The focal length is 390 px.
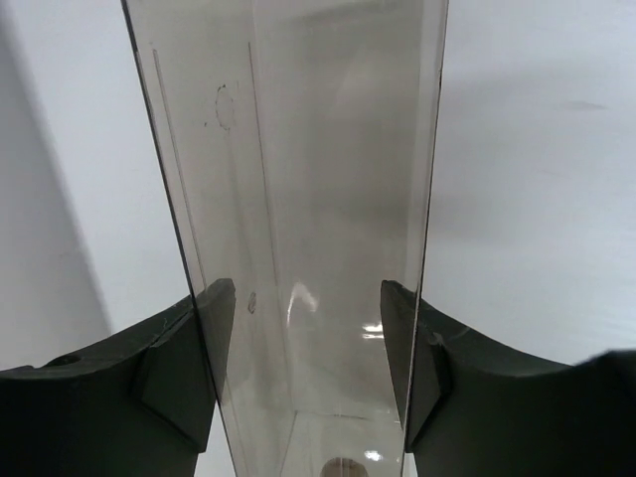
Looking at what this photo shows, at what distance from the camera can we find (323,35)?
0.138m

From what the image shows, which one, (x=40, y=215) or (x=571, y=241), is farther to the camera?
(x=40, y=215)

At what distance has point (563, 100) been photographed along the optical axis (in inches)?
5.48

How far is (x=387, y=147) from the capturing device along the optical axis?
0.151 meters

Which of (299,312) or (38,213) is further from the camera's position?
(38,213)

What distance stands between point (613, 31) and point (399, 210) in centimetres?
9.1

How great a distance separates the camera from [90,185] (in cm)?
34.6

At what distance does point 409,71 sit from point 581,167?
0.073m

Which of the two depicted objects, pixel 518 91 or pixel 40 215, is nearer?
pixel 518 91

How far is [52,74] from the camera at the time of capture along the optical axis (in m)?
0.321

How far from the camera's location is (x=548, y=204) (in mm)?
153

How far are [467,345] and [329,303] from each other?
0.102 m

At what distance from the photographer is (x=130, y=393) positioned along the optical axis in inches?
2.86

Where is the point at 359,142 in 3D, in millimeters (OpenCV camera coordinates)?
(15, -39, 150)

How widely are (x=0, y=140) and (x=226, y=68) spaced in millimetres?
388

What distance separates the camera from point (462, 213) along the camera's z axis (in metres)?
0.173

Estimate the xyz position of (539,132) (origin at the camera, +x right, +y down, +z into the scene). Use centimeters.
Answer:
(8.3, -4.2, 14.7)

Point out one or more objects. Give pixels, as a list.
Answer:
- clear plastic box (307, 150)
